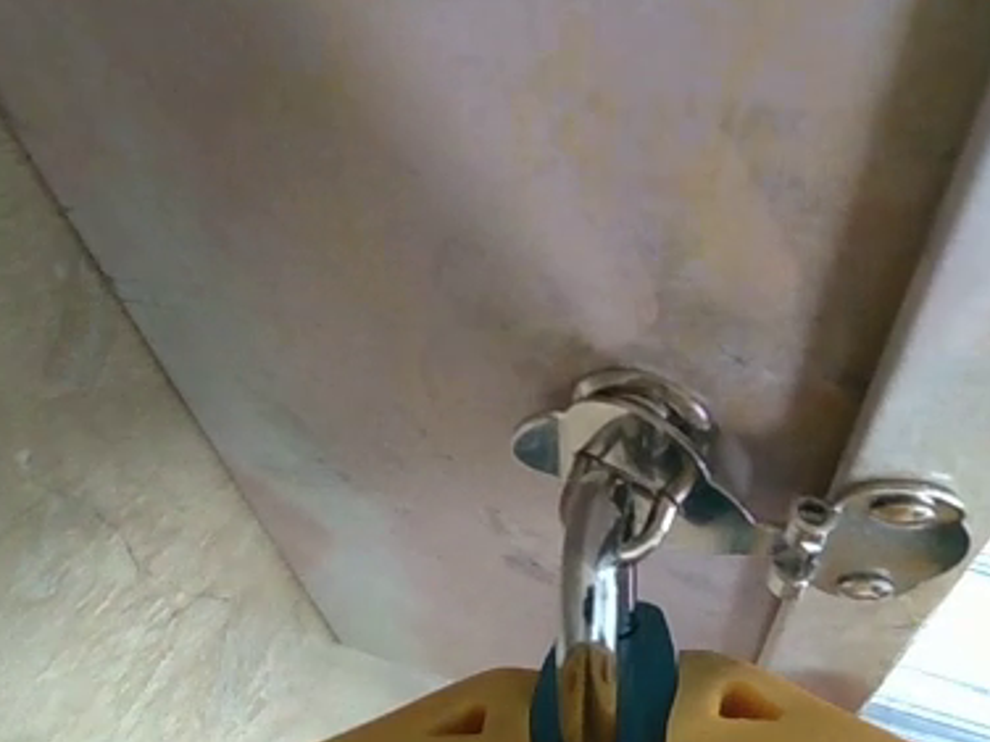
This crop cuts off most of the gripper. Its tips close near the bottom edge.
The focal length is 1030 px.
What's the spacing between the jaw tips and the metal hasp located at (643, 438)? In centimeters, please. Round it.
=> 3 centimeters.
